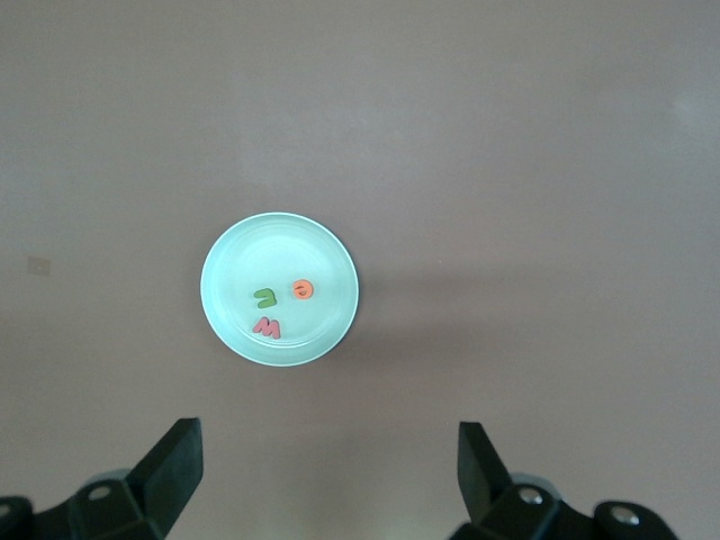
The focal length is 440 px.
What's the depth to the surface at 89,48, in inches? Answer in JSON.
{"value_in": 20.6}
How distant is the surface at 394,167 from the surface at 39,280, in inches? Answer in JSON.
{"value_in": 19.3}
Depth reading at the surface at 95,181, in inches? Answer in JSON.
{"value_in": 21.7}
